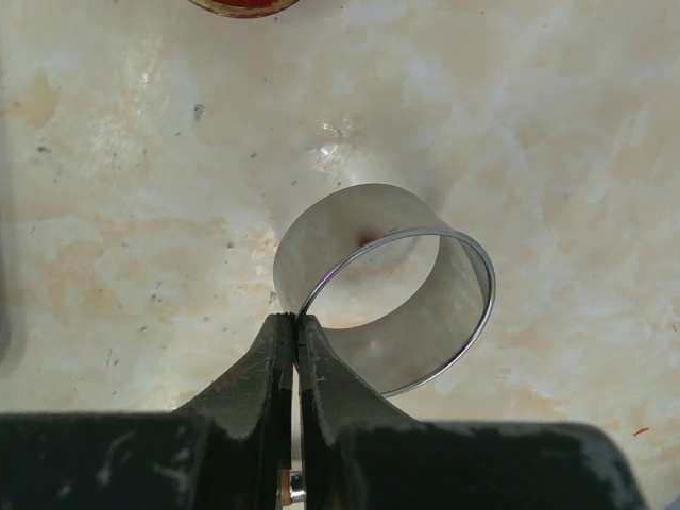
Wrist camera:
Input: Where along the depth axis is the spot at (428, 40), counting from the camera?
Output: 169 mm.
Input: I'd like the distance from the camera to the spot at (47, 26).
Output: I'd estimate 146 mm.
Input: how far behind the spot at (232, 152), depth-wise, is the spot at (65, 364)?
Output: Roughly 29 mm farther from the camera.
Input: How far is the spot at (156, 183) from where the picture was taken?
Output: 176 mm.
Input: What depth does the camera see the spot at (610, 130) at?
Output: I'd estimate 196 mm.
